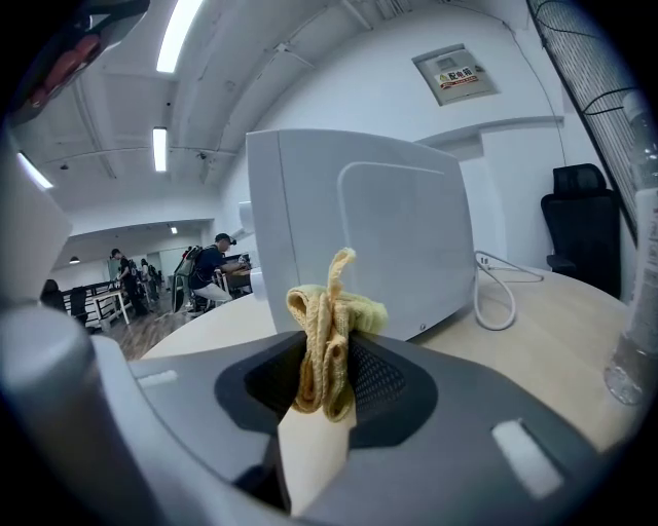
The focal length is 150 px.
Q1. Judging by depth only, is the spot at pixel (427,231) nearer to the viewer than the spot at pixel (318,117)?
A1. Yes.

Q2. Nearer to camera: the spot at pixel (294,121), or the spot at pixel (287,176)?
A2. spot at pixel (287,176)

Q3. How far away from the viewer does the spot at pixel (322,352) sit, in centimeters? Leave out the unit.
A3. 8.3

